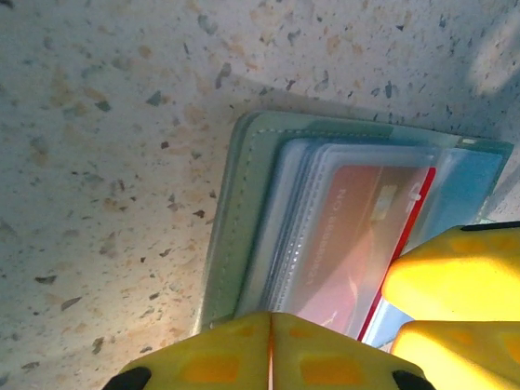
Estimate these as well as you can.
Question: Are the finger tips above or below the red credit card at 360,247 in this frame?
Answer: below

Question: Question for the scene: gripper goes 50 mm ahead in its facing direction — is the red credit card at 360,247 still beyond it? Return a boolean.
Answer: false

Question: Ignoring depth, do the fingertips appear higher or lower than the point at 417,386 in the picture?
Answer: higher

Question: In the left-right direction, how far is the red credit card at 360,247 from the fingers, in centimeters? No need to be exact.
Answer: 3 cm to the right

